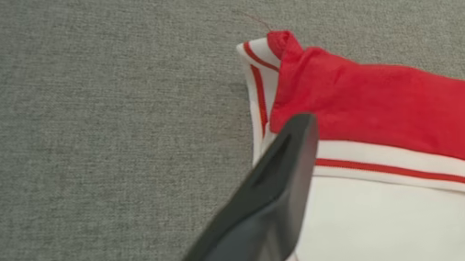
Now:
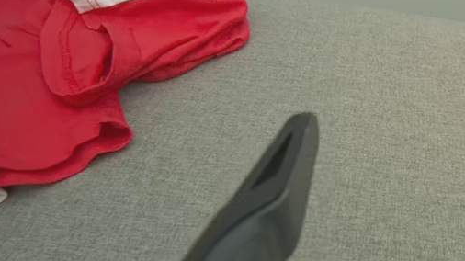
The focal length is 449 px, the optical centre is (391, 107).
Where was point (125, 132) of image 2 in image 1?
out of view
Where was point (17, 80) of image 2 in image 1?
out of view
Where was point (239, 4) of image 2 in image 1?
out of view
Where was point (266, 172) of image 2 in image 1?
on the gripper
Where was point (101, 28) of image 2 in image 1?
out of view
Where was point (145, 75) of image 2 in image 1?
out of view
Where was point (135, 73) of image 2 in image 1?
out of view
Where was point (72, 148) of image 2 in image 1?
out of view
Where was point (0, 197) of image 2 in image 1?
out of view
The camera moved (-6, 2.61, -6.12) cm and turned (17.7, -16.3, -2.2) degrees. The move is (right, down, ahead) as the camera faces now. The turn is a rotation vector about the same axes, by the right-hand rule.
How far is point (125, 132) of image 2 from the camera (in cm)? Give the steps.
Same point in image 1: out of view, so can't triangulate
Estimated depth ≈ 25.0 cm
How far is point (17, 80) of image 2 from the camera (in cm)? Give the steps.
Same point in image 1: out of view, so can't triangulate
Estimated depth ≈ 25.5 cm
